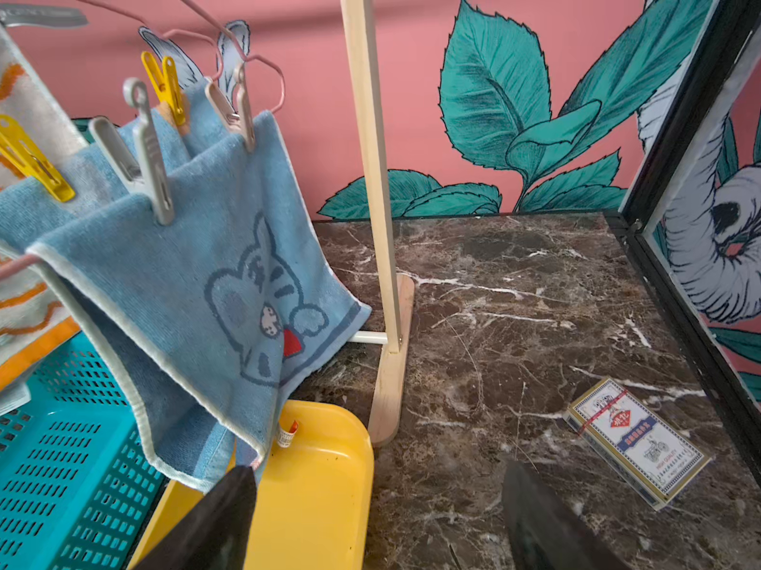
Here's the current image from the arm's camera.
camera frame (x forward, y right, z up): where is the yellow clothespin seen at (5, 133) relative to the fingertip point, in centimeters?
(11.1, -23.7, 14.9)
